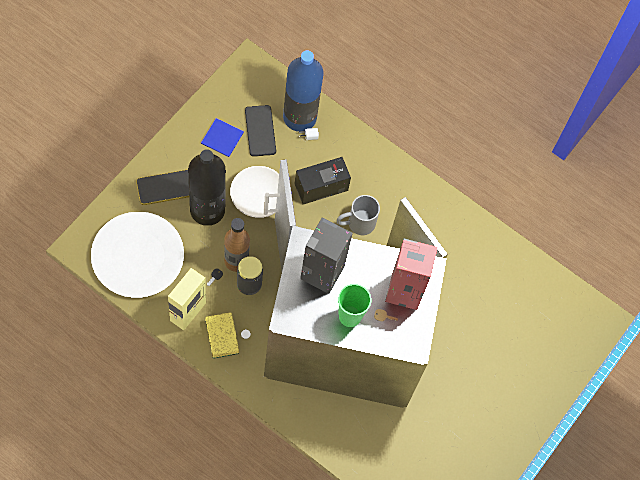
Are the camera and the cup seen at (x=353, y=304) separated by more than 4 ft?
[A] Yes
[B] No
A
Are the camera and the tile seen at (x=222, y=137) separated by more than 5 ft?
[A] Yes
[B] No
A
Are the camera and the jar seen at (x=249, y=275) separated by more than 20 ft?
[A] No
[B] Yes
A
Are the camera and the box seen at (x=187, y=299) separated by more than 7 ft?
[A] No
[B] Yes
B
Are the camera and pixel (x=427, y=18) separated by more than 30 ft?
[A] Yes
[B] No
B
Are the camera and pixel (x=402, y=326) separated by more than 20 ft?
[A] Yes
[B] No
B
